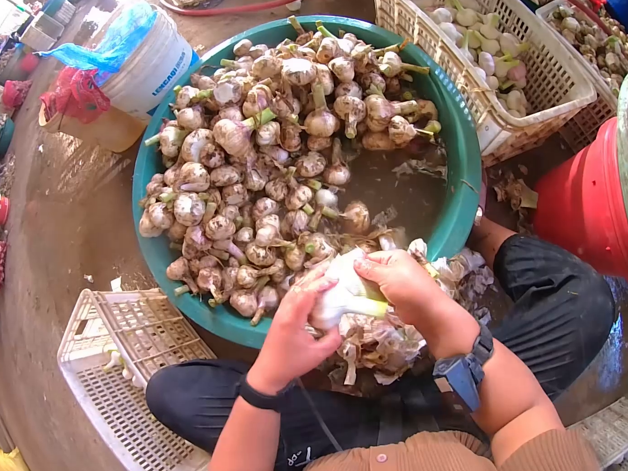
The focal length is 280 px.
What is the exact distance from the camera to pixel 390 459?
221 mm

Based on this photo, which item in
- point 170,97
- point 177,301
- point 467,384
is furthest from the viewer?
point 170,97

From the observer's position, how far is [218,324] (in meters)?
0.485

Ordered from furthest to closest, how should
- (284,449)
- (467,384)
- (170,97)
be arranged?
(170,97), (284,449), (467,384)

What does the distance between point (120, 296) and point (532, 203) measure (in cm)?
106.7

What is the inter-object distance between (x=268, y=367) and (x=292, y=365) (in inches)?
1.08

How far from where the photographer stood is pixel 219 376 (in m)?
0.391

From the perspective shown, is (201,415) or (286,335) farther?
(201,415)

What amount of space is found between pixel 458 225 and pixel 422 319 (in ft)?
0.730

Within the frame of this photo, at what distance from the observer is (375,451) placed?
23.8cm

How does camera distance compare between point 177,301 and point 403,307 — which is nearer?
point 403,307

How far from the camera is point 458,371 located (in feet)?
0.726

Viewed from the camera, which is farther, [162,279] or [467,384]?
[162,279]

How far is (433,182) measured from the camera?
1.637ft

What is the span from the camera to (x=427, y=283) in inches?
11.17

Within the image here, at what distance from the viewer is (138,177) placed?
1.874ft

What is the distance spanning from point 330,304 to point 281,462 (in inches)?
11.14

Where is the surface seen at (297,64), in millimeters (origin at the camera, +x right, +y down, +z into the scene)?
(-25, -299, 423)

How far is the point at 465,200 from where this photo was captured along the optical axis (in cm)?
43.0

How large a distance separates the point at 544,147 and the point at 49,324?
2263 mm

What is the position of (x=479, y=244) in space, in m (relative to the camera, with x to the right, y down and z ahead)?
(0.332, 0.015, 0.488)

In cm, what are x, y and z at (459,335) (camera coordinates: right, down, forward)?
(15.7, 10.4, 25.5)

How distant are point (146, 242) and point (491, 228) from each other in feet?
2.357
